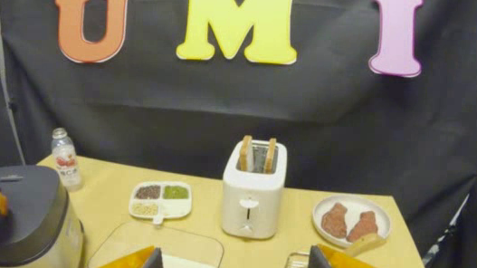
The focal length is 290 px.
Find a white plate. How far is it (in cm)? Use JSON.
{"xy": [357, 203], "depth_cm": 71.0}
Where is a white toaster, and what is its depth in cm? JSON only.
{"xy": [252, 186], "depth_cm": 55.8}
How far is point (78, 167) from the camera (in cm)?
74.5
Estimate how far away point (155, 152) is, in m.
0.972
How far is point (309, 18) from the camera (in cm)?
76.4
